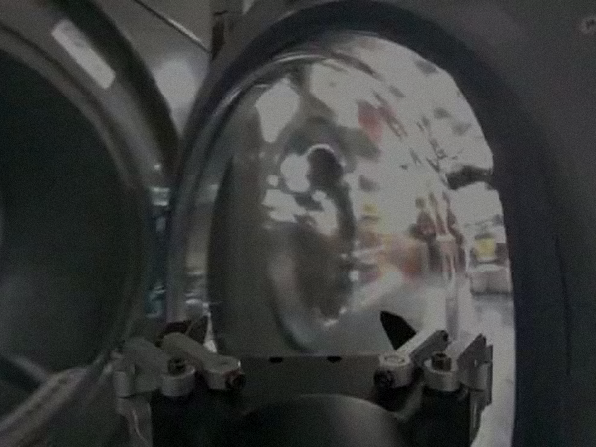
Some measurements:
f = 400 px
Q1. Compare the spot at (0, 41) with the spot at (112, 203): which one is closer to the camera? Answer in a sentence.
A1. Measured from the camera, the closer of the spot at (0, 41) and the spot at (112, 203) is the spot at (0, 41).

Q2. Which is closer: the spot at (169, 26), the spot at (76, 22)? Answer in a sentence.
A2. From the camera's viewpoint, the closer of the spot at (169, 26) and the spot at (76, 22) is the spot at (76, 22).

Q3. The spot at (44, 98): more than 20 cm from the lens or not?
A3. Yes.

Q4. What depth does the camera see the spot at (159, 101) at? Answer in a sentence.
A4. The photo places the spot at (159, 101) at a depth of 50.3 cm.

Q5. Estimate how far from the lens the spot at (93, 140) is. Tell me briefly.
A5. The spot at (93, 140) is at a depth of 44.8 cm.

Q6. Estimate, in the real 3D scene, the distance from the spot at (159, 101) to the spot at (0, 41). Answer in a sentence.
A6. The estimated distance from the spot at (0, 41) to the spot at (159, 101) is 17.7 cm.

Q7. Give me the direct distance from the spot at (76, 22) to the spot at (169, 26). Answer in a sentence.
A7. A string stretched from the spot at (76, 22) to the spot at (169, 26) would measure 14.1 cm.

